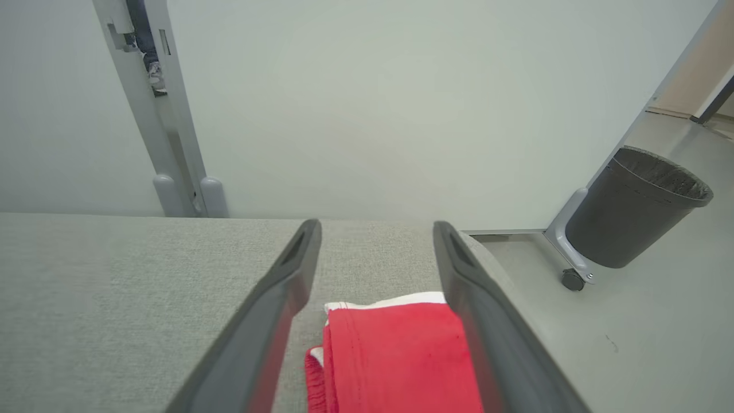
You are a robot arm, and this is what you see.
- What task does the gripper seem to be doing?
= handling folded fabric
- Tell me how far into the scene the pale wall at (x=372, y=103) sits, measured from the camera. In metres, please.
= 0.530
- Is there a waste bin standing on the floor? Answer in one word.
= Yes
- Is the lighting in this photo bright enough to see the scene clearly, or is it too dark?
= bright enough
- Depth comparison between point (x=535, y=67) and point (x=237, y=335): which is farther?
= point (x=535, y=67)
